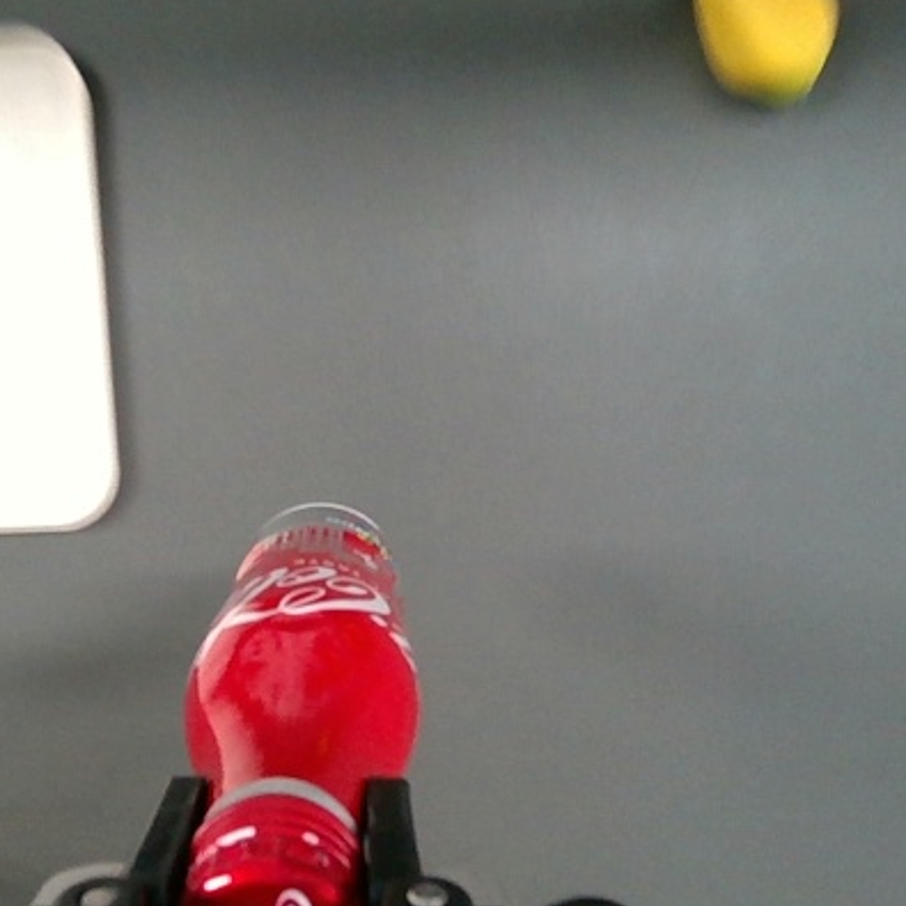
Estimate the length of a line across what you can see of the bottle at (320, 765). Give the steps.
True span ≈ 4.1 cm
Edges: (191, 761), (405, 768)
Apparent span = sqrt((405 - 191)^2 + (768 - 761)^2) = 214 px
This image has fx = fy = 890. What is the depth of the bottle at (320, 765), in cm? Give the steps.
Distance = focal length * true span / apparent span = 890 * 4.1 / 214 = 17.1 cm
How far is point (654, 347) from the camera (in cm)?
48.5
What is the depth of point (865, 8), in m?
0.456
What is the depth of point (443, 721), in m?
0.521
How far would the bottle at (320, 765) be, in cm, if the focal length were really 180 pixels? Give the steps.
Distance = focal length * true span / apparent span = 180 * 4.1 / 214 = 3.4 cm
